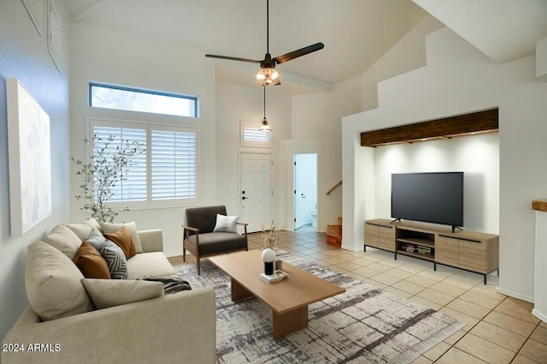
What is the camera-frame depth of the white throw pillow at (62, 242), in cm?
209.0
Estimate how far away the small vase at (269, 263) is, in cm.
268.0
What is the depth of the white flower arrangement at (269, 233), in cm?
280.7
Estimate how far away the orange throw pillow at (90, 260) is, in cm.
197.7
